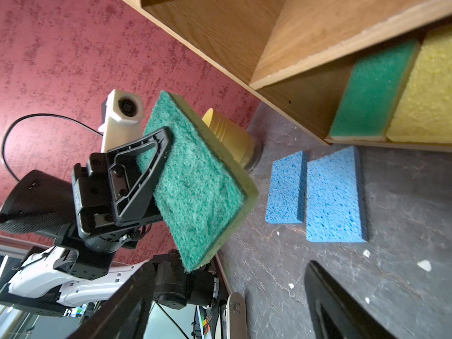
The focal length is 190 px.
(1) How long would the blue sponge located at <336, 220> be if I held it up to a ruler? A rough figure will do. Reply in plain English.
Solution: The estimate for the length of the blue sponge located at <336, 220> is 122 mm.
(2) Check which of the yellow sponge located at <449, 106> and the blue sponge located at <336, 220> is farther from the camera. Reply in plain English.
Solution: Depth comparison of the yellow sponge located at <449, 106> and the blue sponge located at <336, 220>: the farther is the blue sponge.
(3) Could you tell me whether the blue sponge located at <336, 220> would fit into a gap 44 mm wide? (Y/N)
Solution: N.
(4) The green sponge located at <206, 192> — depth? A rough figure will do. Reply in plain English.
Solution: Along the camera's viewing axis, the green sponge located at <206, 192> is 121 mm out.
